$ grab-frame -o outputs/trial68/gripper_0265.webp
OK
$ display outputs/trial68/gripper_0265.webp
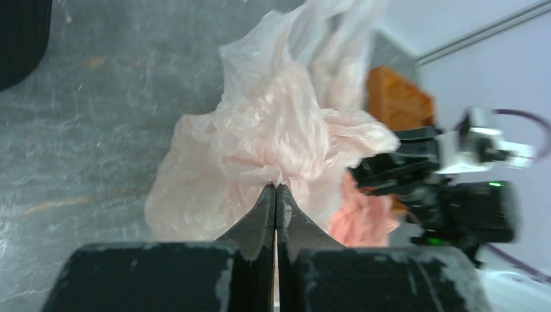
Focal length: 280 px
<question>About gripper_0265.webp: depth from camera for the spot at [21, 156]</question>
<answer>28.9 cm</answer>
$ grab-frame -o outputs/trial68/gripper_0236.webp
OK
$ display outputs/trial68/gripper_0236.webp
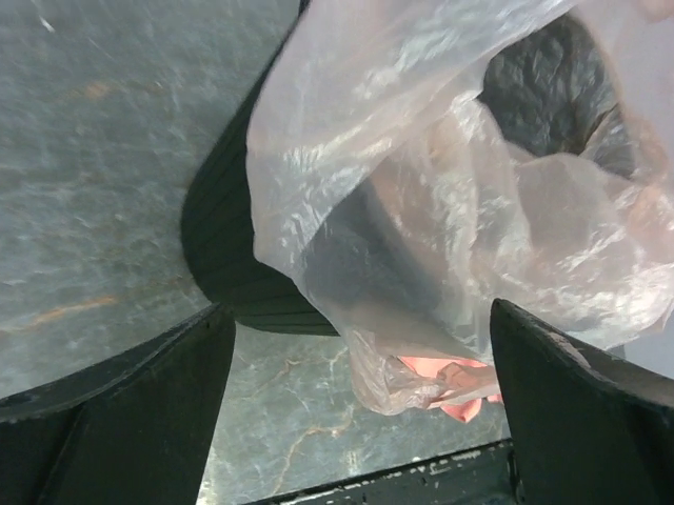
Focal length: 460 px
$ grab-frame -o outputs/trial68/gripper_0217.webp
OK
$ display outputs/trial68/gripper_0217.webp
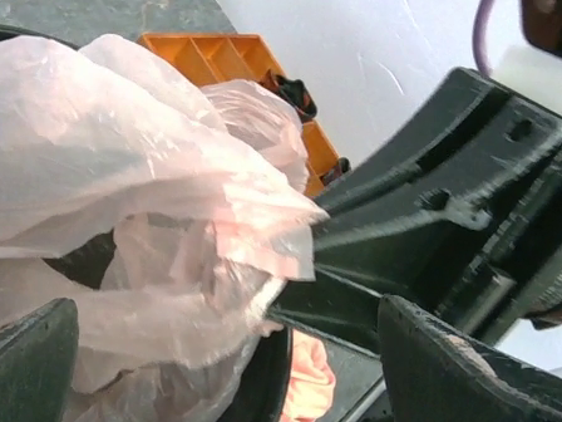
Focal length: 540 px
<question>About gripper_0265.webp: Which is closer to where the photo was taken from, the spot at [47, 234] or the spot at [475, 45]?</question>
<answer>The spot at [47, 234]</answer>
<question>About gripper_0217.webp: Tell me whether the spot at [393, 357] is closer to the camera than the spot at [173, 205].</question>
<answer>Yep</answer>
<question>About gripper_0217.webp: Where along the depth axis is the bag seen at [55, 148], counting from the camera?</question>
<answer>16.4 cm</answer>
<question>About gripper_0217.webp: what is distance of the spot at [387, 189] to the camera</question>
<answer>19.2 cm</answer>
